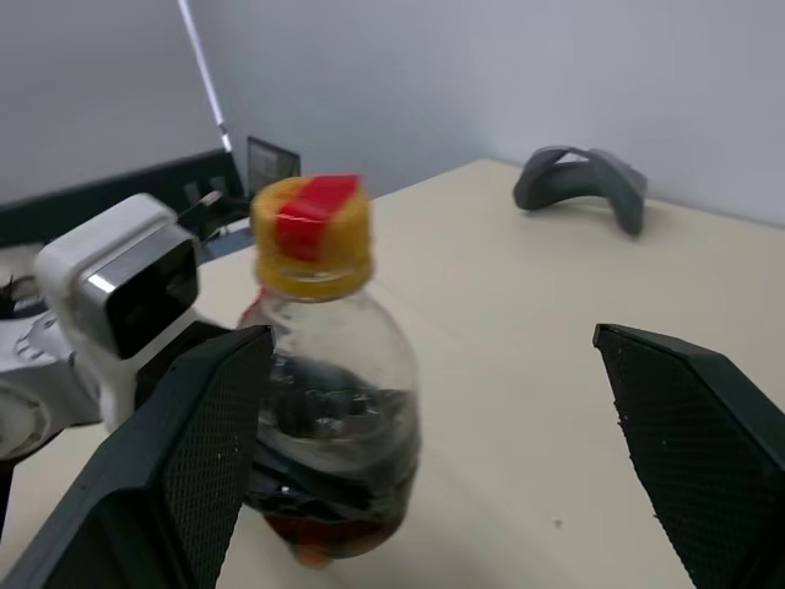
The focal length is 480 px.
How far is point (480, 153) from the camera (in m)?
0.857
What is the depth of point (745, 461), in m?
0.062
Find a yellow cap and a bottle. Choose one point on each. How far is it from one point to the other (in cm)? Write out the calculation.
Yellow cap: pixel (309, 221), depth ≈ 11.4 cm
Bottle: pixel (314, 273), depth ≈ 12.1 cm
Difference in the image plane ≈ 1.2 cm
Depth difference = 12.1 - 11.4 = 0.7 cm
Distance = √(difference in the image plane² + depth difference²) = √(1.2² + 0.7²) = 1.4 cm
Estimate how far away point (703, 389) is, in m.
0.070
